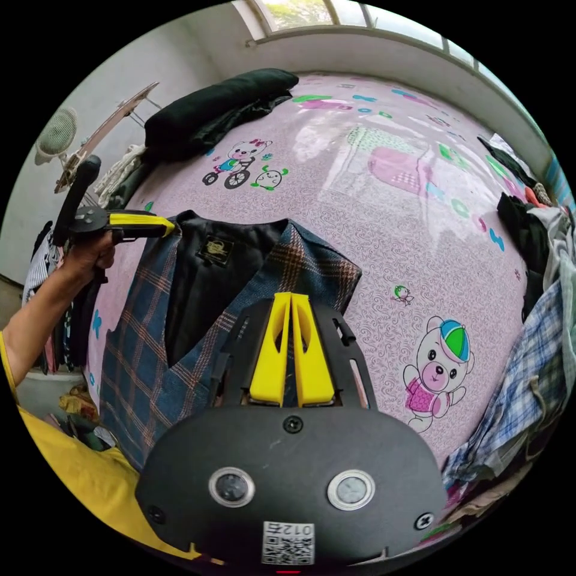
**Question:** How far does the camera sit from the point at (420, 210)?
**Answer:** ~18.7 centimeters

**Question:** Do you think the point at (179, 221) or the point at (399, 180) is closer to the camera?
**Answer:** the point at (399, 180)

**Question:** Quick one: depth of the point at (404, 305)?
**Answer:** ~16.5 centimeters

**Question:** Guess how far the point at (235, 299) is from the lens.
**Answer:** ~19.5 centimeters

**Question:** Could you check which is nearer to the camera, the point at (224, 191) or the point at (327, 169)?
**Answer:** the point at (327, 169)

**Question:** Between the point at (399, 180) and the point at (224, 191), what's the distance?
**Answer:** ~31.0 centimeters

